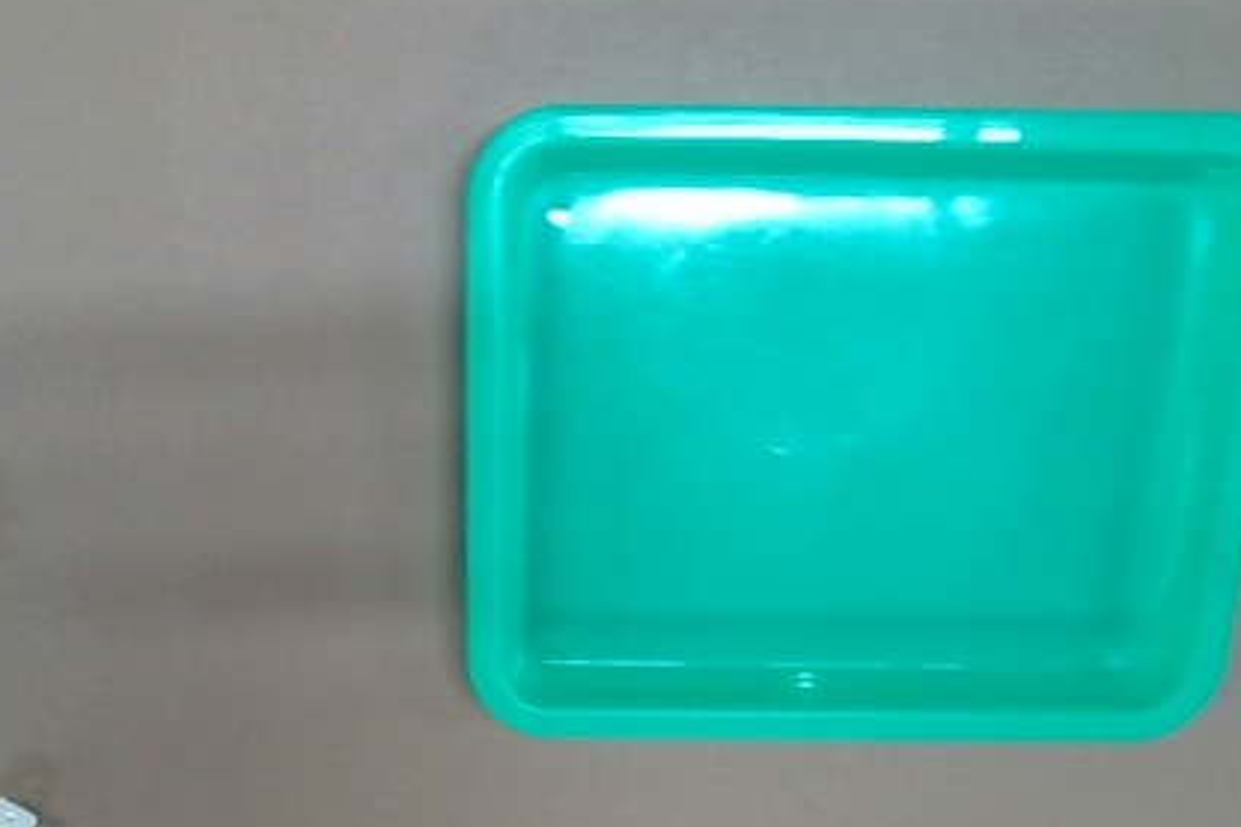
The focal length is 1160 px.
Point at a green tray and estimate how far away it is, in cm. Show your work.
Pixel: (873, 412)
Edge pixels: (885, 735), (889, 110)
Apparent span = √((889 − 885)² + (735 − 110)²) = 625 px
Actual span ≈ 26.2 cm
Depth = focal length × actual span / apparent span = 1160 × 26.2 / 625 = 48.6 cm
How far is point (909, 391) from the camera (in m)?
0.498
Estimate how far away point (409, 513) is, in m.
0.513
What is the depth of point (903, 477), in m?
0.508
